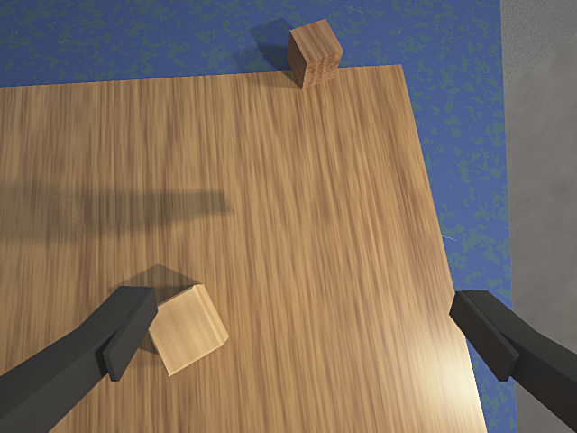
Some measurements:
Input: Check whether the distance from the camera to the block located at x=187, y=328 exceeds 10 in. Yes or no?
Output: No.
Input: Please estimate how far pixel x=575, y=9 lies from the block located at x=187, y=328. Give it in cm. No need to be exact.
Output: 212 cm.
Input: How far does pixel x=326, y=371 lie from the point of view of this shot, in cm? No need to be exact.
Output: 18 cm.
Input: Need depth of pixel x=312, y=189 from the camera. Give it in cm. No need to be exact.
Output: 21 cm.
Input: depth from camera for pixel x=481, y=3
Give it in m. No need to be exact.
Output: 0.26 m.
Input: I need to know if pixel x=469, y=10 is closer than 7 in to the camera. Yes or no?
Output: No.
